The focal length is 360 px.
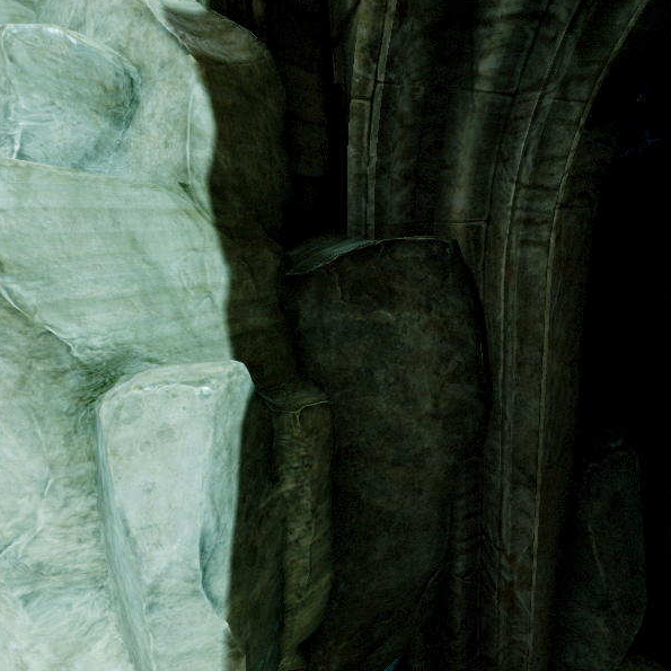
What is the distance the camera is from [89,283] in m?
1.42

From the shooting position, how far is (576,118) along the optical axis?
1.68 metres

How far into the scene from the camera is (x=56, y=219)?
1.36m

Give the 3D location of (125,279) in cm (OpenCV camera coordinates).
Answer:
(-87, -24, 151)

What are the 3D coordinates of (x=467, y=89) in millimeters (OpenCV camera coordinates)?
(676, -1256, 1809)

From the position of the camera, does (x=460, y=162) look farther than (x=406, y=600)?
No

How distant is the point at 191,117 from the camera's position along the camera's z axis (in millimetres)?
1711

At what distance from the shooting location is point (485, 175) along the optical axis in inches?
77.9

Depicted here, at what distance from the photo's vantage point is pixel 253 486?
1.65 m

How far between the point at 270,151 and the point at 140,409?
5.20 feet

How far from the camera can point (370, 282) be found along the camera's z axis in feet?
6.58

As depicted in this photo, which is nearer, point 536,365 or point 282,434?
point 282,434

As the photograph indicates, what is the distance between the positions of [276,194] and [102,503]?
1808mm

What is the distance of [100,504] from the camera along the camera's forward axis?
1613 millimetres

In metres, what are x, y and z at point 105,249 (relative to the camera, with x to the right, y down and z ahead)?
(-0.93, -0.35, 1.46)

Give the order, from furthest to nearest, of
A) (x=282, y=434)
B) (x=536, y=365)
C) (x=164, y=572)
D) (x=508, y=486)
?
(x=508, y=486) > (x=536, y=365) > (x=282, y=434) > (x=164, y=572)

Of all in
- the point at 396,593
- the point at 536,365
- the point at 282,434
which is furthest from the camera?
the point at 396,593

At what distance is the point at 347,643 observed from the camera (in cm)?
265

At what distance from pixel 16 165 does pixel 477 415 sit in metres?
2.56

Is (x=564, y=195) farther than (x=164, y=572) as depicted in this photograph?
Yes

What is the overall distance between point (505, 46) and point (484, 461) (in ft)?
7.78

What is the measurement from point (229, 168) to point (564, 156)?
169 centimetres

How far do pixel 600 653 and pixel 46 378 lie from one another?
12.2 feet
